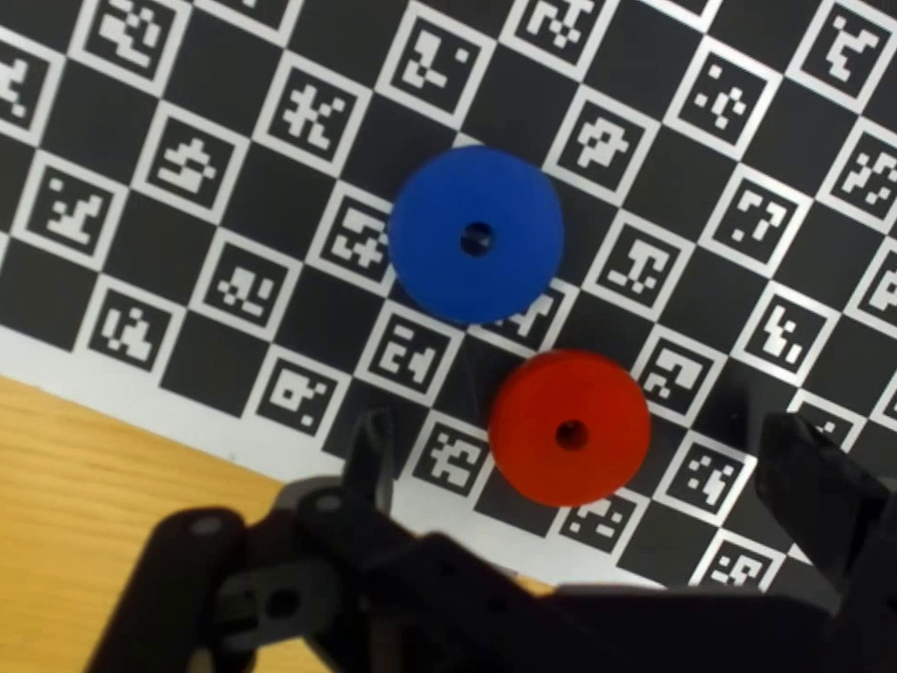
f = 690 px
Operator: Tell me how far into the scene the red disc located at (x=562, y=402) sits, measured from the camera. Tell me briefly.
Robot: Roughly 153 mm.
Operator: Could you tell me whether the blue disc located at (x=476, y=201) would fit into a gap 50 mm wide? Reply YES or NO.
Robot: YES
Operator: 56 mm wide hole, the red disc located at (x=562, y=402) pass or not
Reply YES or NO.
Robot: YES
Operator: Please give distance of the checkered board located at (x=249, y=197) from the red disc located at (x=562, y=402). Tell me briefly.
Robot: 83 mm or so.
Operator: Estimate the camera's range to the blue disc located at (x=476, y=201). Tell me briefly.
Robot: Approximately 143 mm.
